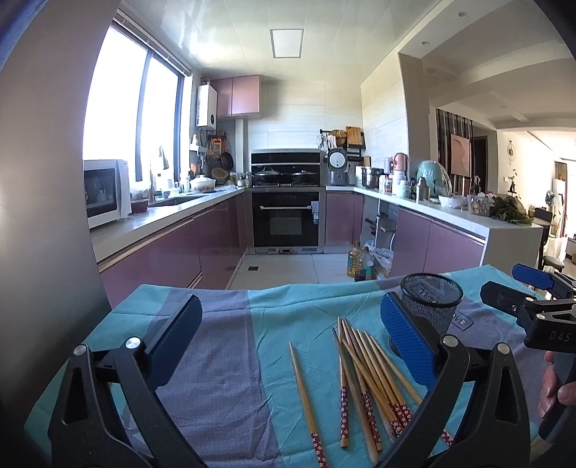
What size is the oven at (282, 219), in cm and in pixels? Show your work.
Actual size ~ 84.6 cm
Opposite edges: (247, 220), (324, 219)
Size in pixels = sqrt((324 - 247)**2 + (220 - 219)**2) = 77 px
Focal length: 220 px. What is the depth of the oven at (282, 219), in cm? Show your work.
Depth = focal length * actual size / size in pixels = 220 * 84.6 / 77 = 241.7 cm
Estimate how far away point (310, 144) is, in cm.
271.7
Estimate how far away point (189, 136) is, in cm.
199.3
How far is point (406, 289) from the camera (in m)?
0.228
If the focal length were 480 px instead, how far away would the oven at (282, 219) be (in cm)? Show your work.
Depth = focal length * actual size / size in pixels = 480 * 84.6 / 77 = 527.4 cm
